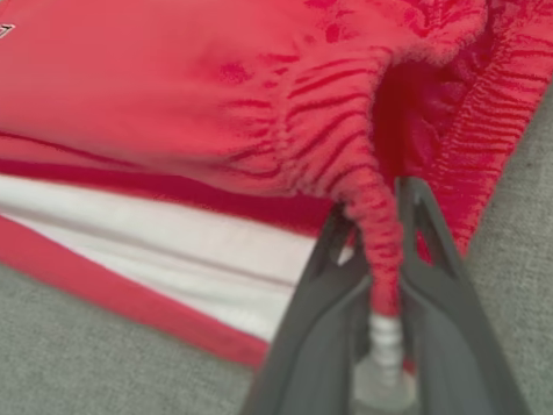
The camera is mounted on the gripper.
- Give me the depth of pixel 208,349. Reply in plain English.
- It's 156 millimeters away.
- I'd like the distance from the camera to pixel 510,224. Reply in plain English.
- About 131 millimeters from the camera.
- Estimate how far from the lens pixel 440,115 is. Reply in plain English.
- 135 millimeters or so.
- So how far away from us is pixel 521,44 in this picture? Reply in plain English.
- About 138 millimeters.
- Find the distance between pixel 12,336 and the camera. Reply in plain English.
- Close to 207 millimeters.
